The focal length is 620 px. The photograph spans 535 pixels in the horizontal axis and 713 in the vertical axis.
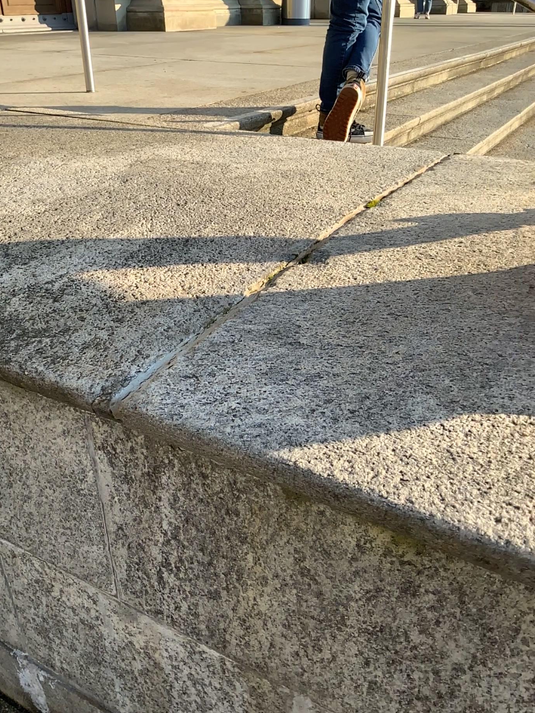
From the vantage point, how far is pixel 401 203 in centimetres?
127

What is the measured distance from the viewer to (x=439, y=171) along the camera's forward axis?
1519mm

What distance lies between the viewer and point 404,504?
1.79 ft

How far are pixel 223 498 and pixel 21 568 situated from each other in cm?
66

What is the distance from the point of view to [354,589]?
31.6 inches

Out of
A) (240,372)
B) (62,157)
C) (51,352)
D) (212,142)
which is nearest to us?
(240,372)

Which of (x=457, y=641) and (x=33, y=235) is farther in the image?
(x=33, y=235)

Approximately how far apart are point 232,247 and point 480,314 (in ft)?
1.41

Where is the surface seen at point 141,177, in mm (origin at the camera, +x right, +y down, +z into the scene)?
(-294, -419, 1443)

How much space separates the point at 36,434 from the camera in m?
1.02

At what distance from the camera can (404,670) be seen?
2.72 ft

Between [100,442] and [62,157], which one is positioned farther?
[62,157]

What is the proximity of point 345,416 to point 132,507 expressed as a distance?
1.54ft

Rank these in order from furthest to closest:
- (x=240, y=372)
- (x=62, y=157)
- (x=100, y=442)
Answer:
(x=62, y=157) → (x=100, y=442) → (x=240, y=372)

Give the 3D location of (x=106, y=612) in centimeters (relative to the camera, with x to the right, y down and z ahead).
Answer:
(-30, 48, 118)

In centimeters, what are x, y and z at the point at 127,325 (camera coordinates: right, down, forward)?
(-19, -4, 83)

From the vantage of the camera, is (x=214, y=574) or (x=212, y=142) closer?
(x=214, y=574)

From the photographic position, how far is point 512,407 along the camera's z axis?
0.66 metres

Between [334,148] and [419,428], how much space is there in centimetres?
133

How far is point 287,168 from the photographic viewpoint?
1537mm

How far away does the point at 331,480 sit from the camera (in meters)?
0.57

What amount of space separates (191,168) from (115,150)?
12.2 inches

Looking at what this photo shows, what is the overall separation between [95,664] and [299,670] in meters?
0.58
